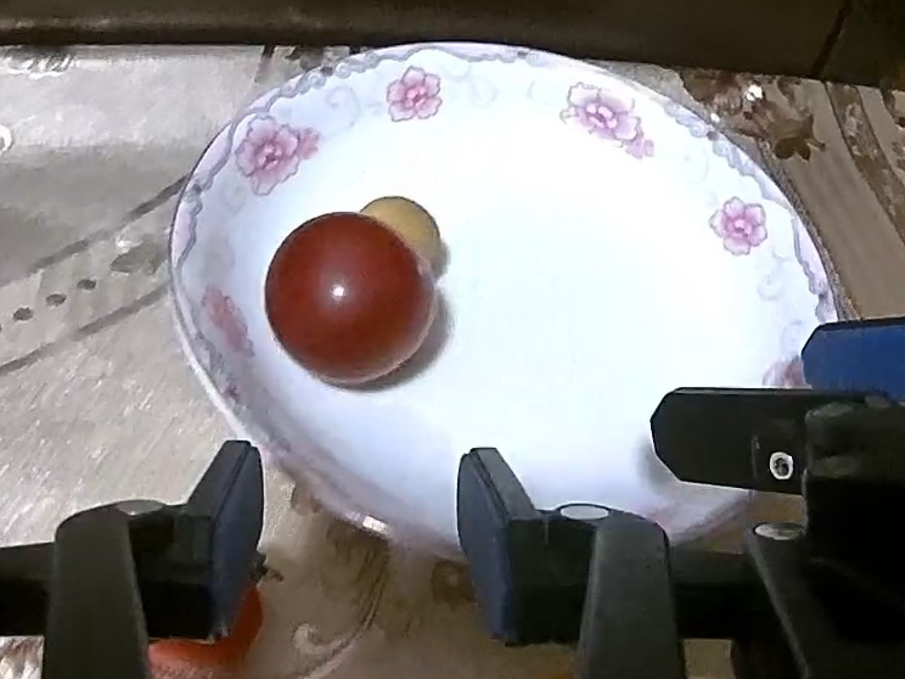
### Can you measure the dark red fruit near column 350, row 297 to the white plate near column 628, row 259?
approx 9.9 centimetres

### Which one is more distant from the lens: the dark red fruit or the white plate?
I think the white plate.

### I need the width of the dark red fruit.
4.2 centimetres wide.

